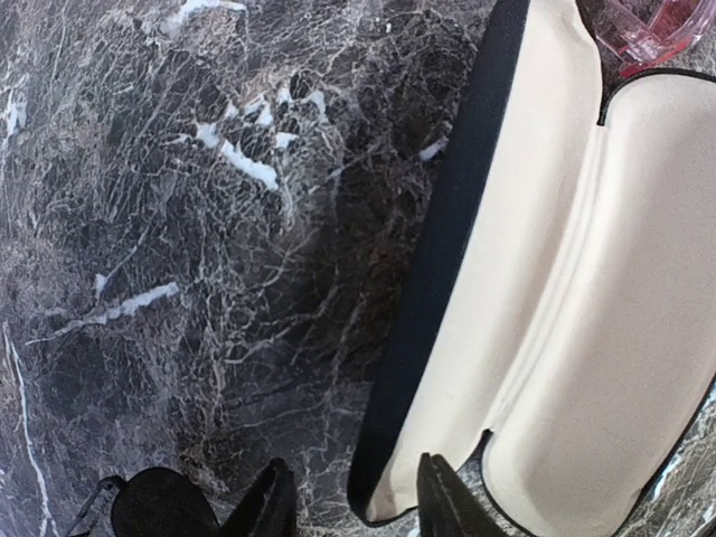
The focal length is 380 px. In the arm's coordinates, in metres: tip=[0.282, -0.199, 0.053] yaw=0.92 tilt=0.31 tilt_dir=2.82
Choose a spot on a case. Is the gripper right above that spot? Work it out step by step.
Case: at (553, 338)
Spot straight below the gripper: (357, 473)
Offset right in the picture ≈ 0.060 m
Offset up in the picture ≈ 0.029 m
Picture right, in the arm's axes = (cos(yaw), sin(yaw)) = (cos(0.92), sin(0.92)) = (0.606, 0.796)
Picture up, in the arm's axes = (-sin(yaw), cos(yaw)) = (-0.796, 0.606)
Move = offset right × picture right + offset up × picture up = 0.060 × (0.606, 0.796) + 0.029 × (-0.796, 0.606) = (0.013, 0.065) m
Goal = tip + move = (0.282, -0.199) + (0.013, 0.065) = (0.295, -0.134) m
Length of the move = √(0.013² + 0.065²) = 0.066 m
Lined up (within 0.02 m)? 0.066 ≥ 0.02, so no
